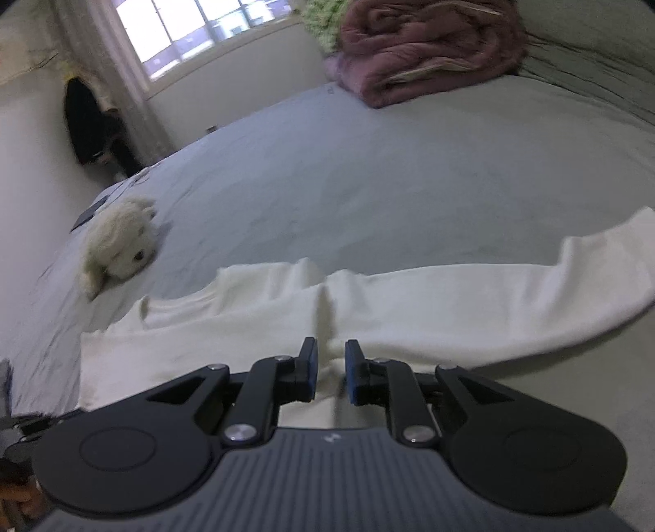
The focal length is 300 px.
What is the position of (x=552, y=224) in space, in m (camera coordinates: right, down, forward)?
(0.210, -0.046, 0.230)

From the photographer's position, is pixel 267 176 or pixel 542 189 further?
pixel 267 176

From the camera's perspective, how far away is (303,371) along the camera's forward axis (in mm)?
95

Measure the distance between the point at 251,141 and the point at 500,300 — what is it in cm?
76.7

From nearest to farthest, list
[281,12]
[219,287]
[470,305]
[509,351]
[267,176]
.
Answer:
[509,351] < [470,305] < [219,287] < [267,176] < [281,12]

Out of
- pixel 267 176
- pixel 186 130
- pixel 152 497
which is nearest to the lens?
pixel 152 497

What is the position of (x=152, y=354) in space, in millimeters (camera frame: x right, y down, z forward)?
(-196, 90, 286)

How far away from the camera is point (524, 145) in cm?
33.2

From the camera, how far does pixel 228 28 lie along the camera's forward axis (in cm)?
166.4

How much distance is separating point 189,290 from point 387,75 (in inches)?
24.27

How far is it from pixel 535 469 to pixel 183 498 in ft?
0.208

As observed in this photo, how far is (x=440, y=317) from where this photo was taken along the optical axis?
21.2 cm

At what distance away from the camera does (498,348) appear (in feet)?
0.567

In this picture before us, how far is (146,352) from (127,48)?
8.663ft

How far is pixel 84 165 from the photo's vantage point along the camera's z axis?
1.754 meters

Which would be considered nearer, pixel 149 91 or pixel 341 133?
pixel 341 133

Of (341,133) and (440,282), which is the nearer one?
(440,282)

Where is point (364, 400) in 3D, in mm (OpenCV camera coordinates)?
(11, 41, 91)

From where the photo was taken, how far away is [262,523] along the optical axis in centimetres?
3.4

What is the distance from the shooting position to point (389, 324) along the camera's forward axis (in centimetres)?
22.0

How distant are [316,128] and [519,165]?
1.557 ft

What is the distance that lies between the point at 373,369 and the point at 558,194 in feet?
0.987

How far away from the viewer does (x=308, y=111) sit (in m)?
0.816
